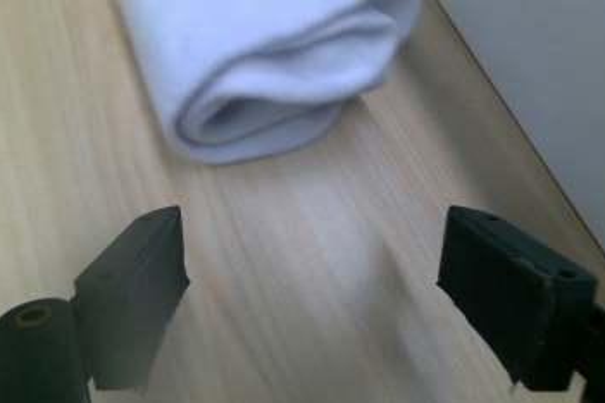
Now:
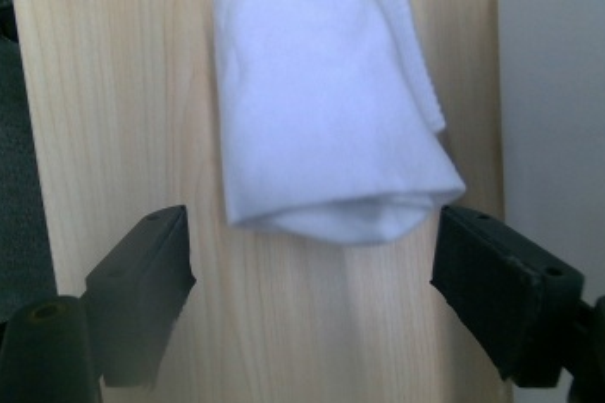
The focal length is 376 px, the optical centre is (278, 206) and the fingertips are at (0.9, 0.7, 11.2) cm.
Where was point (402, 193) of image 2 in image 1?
[353, 12]
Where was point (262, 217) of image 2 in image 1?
[200, 91]
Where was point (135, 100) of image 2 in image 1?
[42, 75]
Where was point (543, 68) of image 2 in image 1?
out of view
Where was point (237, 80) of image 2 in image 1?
out of view
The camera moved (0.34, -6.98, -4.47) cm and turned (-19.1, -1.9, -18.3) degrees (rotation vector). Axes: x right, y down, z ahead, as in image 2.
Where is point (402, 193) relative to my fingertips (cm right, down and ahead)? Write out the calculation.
In image 1: (353, 12)
Lens distortion: small
Without the rotation = (353, 12) rotated by (19.1, 1.9, 18.3) degrees = (485, -139)
Parallax in y = -139 − 193 = -332 px
Pixels from centre = -139 − 206 = -345 px
Depth = (focal length × move down − pixels from centre × move ahead) ÷ parallax = (376 × (-6.98) − (-345) × (-4.47)) ÷ (-332) = (-2624.48 − 1542.15) ÷ (-332) = -4166.63 ÷ (-332) = 12.6 cm
Right of the camera = (x − centre x) × depth ÷ focal length = (402 − 278) × 12.6 ÷ 376 = 4.2 cm
Down from the camera = (y − centre y) × depth ÷ focal length = (193 − 206) × 12.6 ÷ 376 = -0.4 cm
From the fingertips = (right, down, depth) − fingertips = (4.2, -0.4, 12.6) − (0.9, 0.7, 11.2) = (3.3, -1.1, 1.4) cm
Is that point where the fingertips would close? no
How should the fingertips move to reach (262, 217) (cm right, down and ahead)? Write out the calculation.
In image 1: (200, 91)
Lens distortion: small
Without the rotation = (200, 91) rotated by (19.1, 1.9, 18.3) degrees = (269, -87)
Parallax in y = -87 − 217 = -304 px
Pixels from centre = -87 − 206 = -293 px
Depth = (focal length × move down − pixels from centre × move ahead) ÷ parallax = (376 × (-6.98) − (-293) × (-4.47)) ÷ (-304) = (-2624.48 − 1309.71) ÷ (-304) = -3934.19 ÷ (-304) = 12.9 cm
Right of the camera = (x − centre x) × depth ÷ focal length = (262 − 278) × 12.9 ÷ 376 = -0.5 cm
Down from the camera = (y − centre y) × depth ÷ focal length = (217 − 206) × 12.9 ÷ 376 = 0.4 cm
From the fingertips = (right, down, depth) − fingertips = (-0.5, 0.4, 12.9) − (0.9, 0.7, 11.2) = (-1.4, -0.3, 1.7) cm
Is that point where the fingertips would close? no
